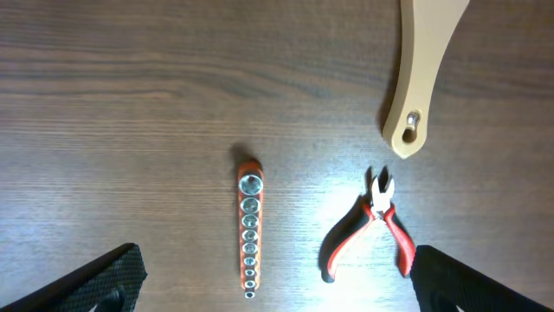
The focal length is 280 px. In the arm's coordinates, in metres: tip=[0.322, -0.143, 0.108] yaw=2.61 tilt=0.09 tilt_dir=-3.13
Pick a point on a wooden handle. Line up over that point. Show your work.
Wooden handle: at (431, 16)
Going straight down, the gripper lands at: (262, 143)
Gap right in the image ≈ 0.099 m
Gap up in the image ≈ 0.082 m
Image right, in the arm's axes = (cos(yaw), sin(yaw)) = (cos(2.61), sin(2.61)) = (-0.862, 0.507)
Image up, in the arm's axes = (-sin(yaw), cos(yaw)) = (-0.507, -0.862)
Move = gap right * image right + gap up * image up = 0.099 * (-0.862, 0.507) + 0.082 * (-0.507, -0.862) = (-0.127, -0.020) m
New position = tip + move = (0.322, -0.143) + (-0.127, -0.020) = (0.195, -0.163) m
Distance to move = sqrt((-0.127)^2 + (-0.020)^2) = 0.129 m
Lined up to begin with (within 0.02 m)? 0.129 >= 0.02, so no
